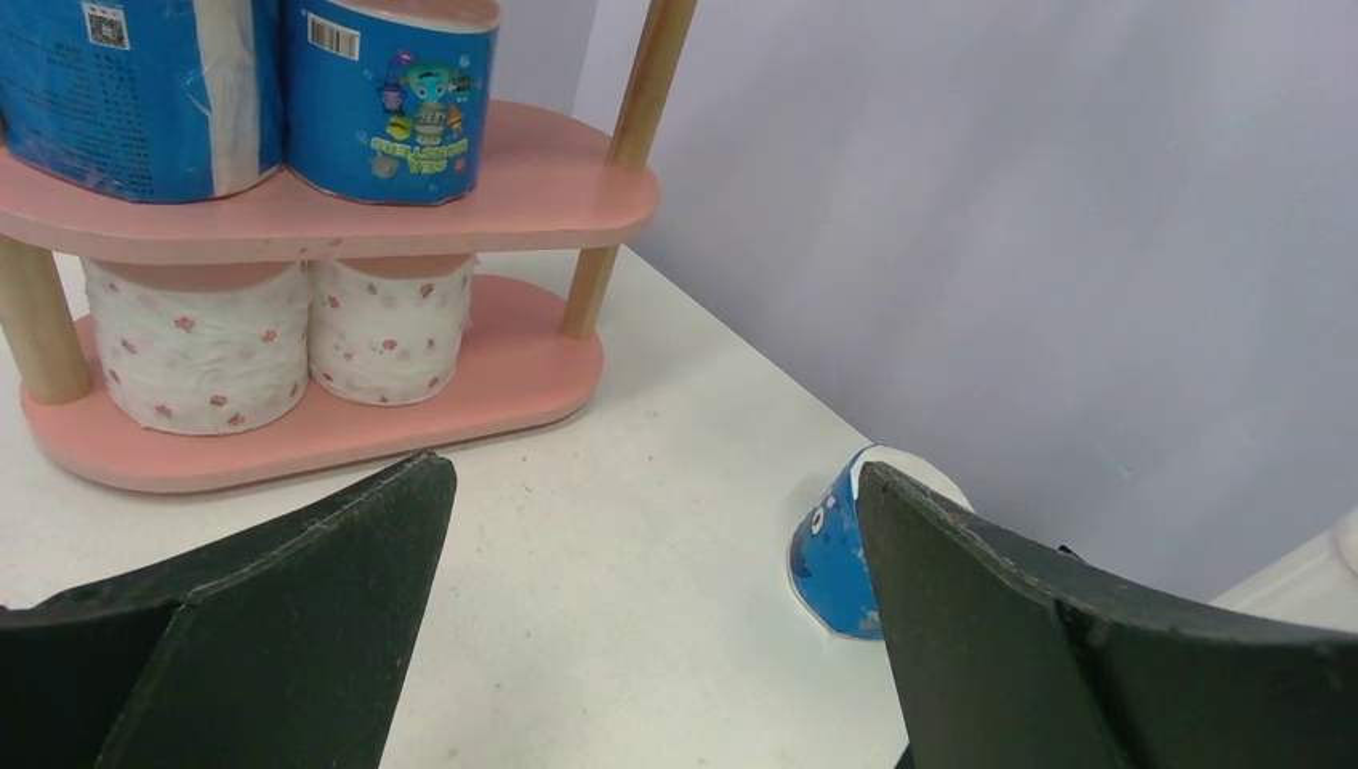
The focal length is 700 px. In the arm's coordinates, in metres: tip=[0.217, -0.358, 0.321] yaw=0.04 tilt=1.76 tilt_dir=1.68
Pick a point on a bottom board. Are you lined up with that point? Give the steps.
Bottom board: at (530, 369)
Spot straight below the gripper: below the picture
Error right in the picture ≈ -0.033 m
Error up in the picture ≈ 0.350 m
Picture right, in the arm's axes = (cos(yaw), sin(yaw)) = (cos(0.04), sin(0.04)) = (0.999, 0.040)
Picture up, in the arm's axes = (-sin(yaw), cos(yaw)) = (-0.040, 0.999)
Move = error right * picture right + error up * picture up = -0.033 * (0.999, 0.040) + 0.350 * (-0.040, 0.999) = (-0.047, 0.348) m
New position = tip + move = (0.217, -0.358) + (-0.047, 0.348) = (0.170, -0.010) m
Length of the move = sqrt((-0.047)^2 + 0.348^2) = 0.351 m
Lined up (within 0.02 m)? 0.351 >= 0.02, so no
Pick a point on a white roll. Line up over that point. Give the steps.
White roll: at (200, 345)
Spot straight below the gripper: below the picture
Error right in the picture ≈ -0.211 m
Error up in the picture ≈ 0.207 m
Picture right, in the arm's axes = (cos(yaw), sin(yaw)) = (cos(0.04), sin(0.04)) = (0.999, 0.040)
Picture up, in the arm's axes = (-sin(yaw), cos(yaw)) = (-0.040, 0.999)
Move = error right * picture right + error up * picture up = -0.211 * (0.999, 0.040) + 0.207 * (-0.040, 0.999) = (-0.219, 0.198) m
New position = tip + move = (0.217, -0.358) + (-0.219, 0.198) = (-0.002, -0.160) m
Length of the move = sqrt((-0.219)^2 + 0.198^2) = 0.295 m
Already lined up (within 0.02 m)? 0.295 >= 0.02, so no
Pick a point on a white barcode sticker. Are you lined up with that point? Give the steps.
White barcode sticker: at (337, 39)
Spot straight below the gripper: below the picture
Error right in the picture ≈ -0.159 m
Error up in the picture ≈ 0.248 m
Picture right, in the arm's axes = (cos(yaw), sin(yaw)) = (cos(0.04), sin(0.04)) = (0.999, 0.040)
Picture up, in the arm's axes = (-sin(yaw), cos(yaw)) = (-0.040, 0.999)
Move = error right * picture right + error up * picture up = -0.159 * (0.999, 0.040) + 0.248 * (-0.040, 0.999) = (-0.169, 0.241) m
New position = tip + move = (0.217, -0.358) + (-0.169, 0.241) = (0.048, -0.117) m
Length of the move = sqrt((-0.169)^2 + 0.241^2) = 0.294 m
Lined up (within 0.02 m)? 0.294 >= 0.02, so no
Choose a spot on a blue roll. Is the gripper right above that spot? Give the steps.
Blue roll: at (138, 79)
Spot straight below the gripper: below the picture
Error right in the picture ≈ -0.220 m
Error up in the picture ≈ 0.197 m
Picture right, in the arm's axes = (cos(yaw), sin(yaw)) = (cos(0.04), sin(0.04)) = (0.999, 0.040)
Picture up, in the arm's axes = (-sin(yaw), cos(yaw)) = (-0.040, 0.999)
Move = error right * picture right + error up * picture up = -0.220 * (0.999, 0.040) + 0.197 * (-0.040, 0.999) = (-0.228, 0.188) m
New position = tip + move = (0.217, -0.358) + (-0.228, 0.188) = (-0.011, -0.170) m
Length of the move = sqrt((-0.228)^2 + 0.188^2) = 0.296 m
Lined up (within 0.02 m)? 0.296 >= 0.02, so no
